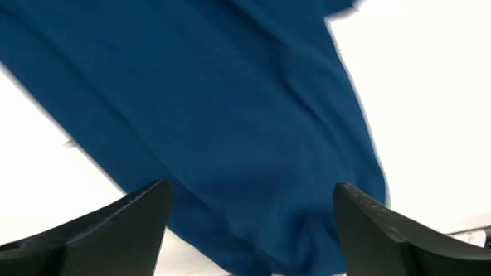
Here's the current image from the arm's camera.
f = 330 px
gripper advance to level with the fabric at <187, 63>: 12.9 cm
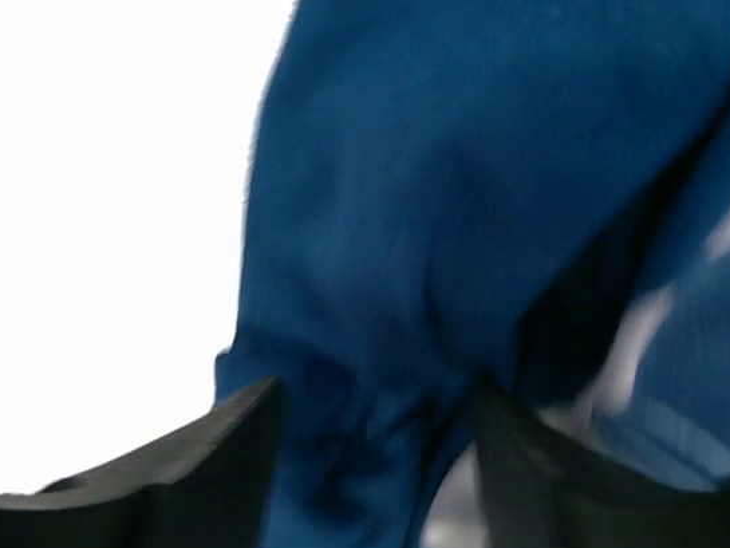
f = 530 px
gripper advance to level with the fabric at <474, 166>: 2.3 cm
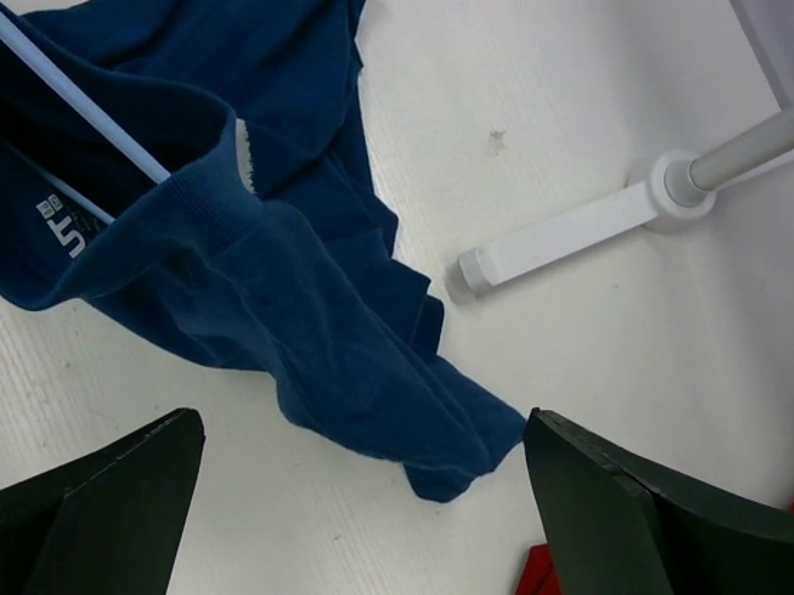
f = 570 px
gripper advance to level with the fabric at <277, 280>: 2.5 cm
